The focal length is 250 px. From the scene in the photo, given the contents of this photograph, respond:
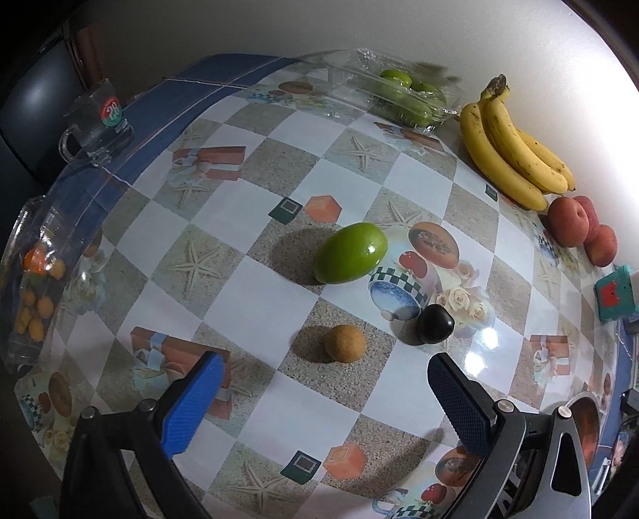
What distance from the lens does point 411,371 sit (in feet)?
0.556

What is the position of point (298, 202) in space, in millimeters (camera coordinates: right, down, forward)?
(-22, -69, 208)

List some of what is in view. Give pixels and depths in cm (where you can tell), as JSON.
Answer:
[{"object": "clear glass mug", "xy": [95, 123]}, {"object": "shiny green oval mango", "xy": [350, 253], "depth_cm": 16.0}]

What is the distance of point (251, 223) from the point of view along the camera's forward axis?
0.198 metres

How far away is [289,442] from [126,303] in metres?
0.178

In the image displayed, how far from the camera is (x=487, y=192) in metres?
0.237

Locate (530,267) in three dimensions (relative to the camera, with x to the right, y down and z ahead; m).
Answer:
(0.240, -0.015, 0.210)

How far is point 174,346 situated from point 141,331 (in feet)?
0.120

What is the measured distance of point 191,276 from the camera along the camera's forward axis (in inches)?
7.02

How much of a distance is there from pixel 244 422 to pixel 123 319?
136 mm

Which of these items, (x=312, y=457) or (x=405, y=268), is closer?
(x=312, y=457)

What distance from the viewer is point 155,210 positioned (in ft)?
0.640

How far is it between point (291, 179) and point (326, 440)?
22.2cm

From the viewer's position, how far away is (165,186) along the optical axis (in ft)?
0.673

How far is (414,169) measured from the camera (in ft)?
0.765

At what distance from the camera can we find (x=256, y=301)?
0.177 metres

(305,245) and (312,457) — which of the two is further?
(305,245)
